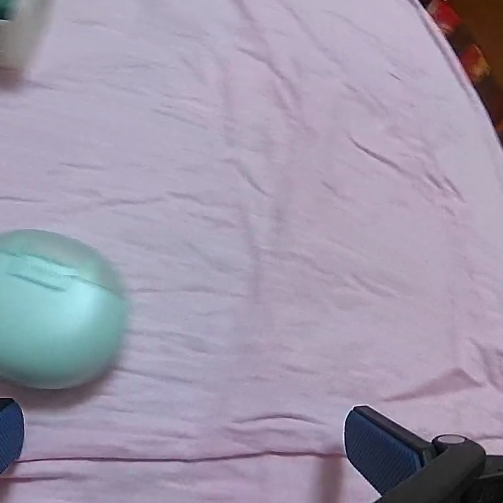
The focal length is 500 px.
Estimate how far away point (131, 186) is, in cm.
19.4
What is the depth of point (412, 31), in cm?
28.9
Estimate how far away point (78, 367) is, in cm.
14.3
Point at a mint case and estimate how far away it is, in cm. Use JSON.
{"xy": [39, 308], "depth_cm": 14.2}
